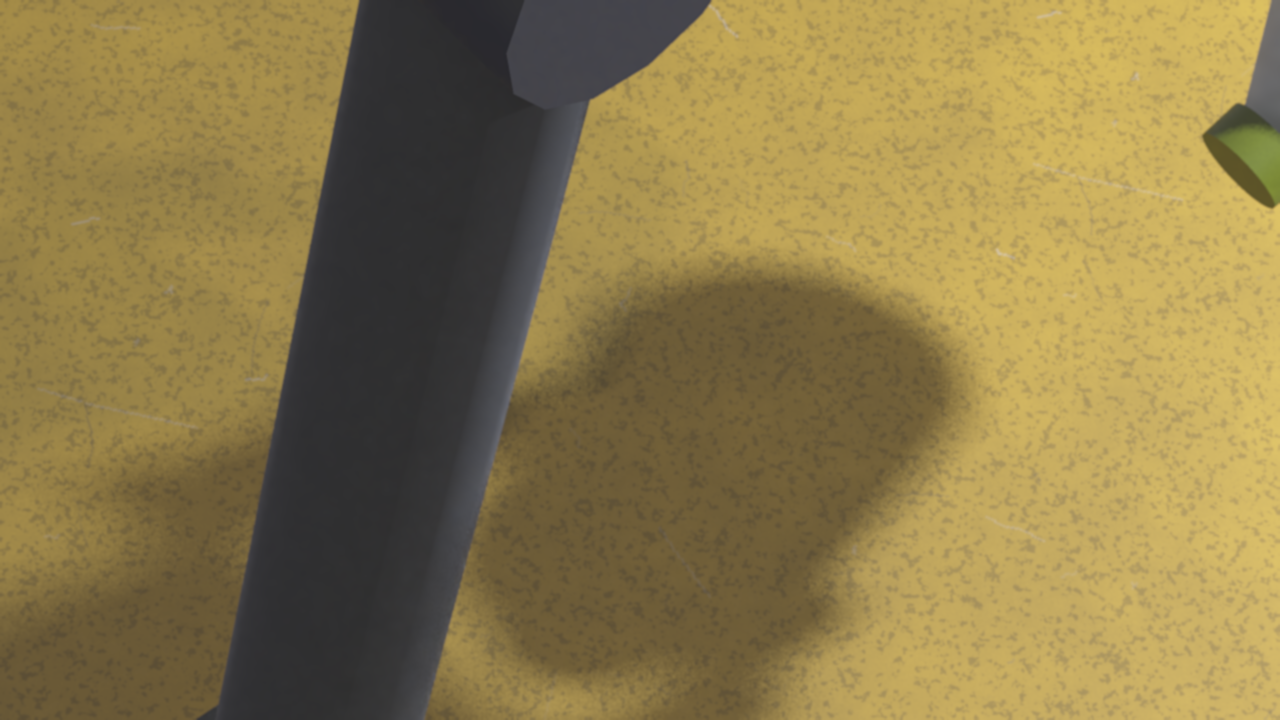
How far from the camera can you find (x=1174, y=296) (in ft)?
4.545

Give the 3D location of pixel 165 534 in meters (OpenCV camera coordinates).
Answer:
(-0.151, 0.055, 1.282)

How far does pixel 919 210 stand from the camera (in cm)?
139.5

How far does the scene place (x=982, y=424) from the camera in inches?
52.91

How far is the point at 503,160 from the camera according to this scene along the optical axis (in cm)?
80.0

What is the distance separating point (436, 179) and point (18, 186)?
57.9cm

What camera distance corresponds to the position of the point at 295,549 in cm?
90.5

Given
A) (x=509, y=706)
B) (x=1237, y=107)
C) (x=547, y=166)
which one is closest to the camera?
(x=547, y=166)

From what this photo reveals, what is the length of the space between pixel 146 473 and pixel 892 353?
0.254 metres

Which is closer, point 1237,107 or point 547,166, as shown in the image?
point 547,166

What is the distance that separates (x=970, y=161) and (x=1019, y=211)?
26 millimetres

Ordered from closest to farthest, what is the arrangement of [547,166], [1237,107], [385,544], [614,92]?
[547,166] → [385,544] → [1237,107] → [614,92]

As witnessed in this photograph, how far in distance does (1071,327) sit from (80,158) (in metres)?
0.341

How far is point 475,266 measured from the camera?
0.824 metres

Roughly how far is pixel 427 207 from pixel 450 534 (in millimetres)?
116

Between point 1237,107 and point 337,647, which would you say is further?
point 1237,107

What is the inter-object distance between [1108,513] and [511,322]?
51.6 cm

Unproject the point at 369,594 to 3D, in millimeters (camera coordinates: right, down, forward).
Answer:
(-61, 53, 907)

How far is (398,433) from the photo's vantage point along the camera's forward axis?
864mm

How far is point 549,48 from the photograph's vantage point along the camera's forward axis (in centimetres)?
75.3

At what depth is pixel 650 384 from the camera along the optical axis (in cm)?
133.8

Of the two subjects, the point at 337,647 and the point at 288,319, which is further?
the point at 288,319

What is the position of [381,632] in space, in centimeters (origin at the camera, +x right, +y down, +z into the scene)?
(-5.9, 6.2, 92.0)
